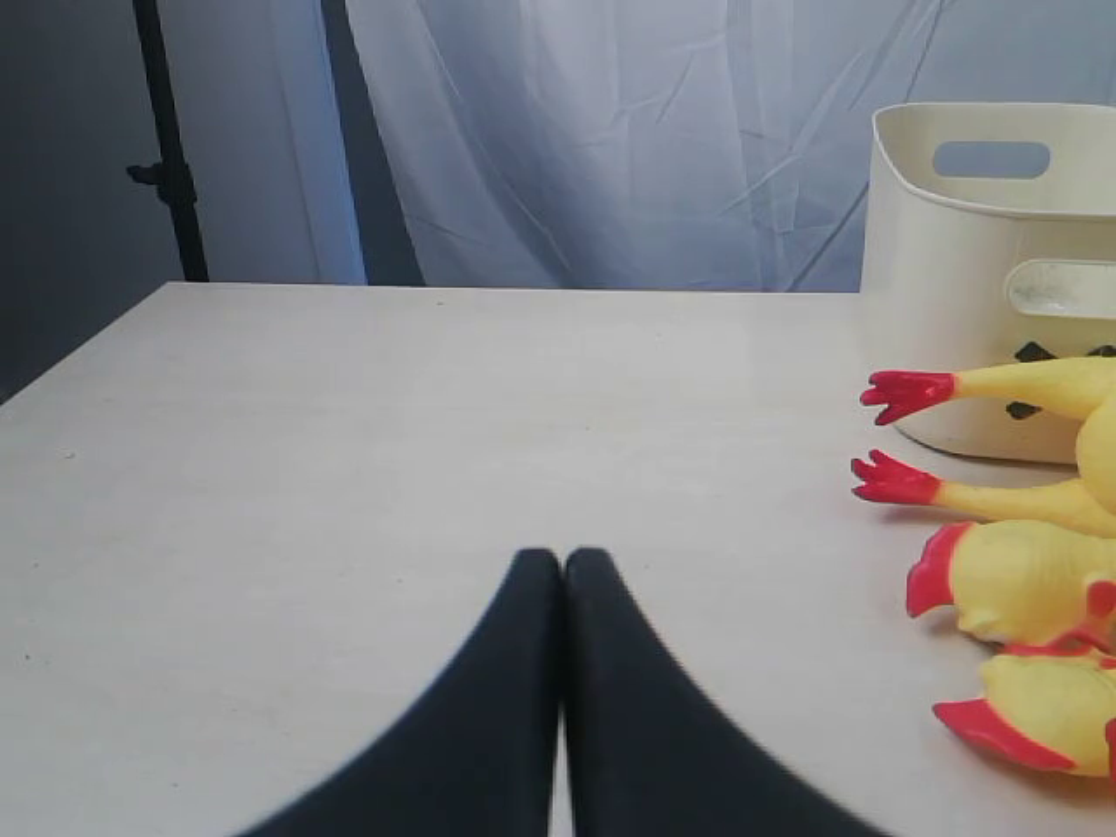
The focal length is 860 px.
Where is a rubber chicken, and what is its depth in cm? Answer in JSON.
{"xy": [1029, 583], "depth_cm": 33.6}
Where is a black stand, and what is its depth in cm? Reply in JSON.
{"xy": [171, 182], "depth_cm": 79.4}
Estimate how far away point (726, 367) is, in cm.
57.9
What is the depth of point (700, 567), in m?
0.408
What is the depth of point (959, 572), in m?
0.351
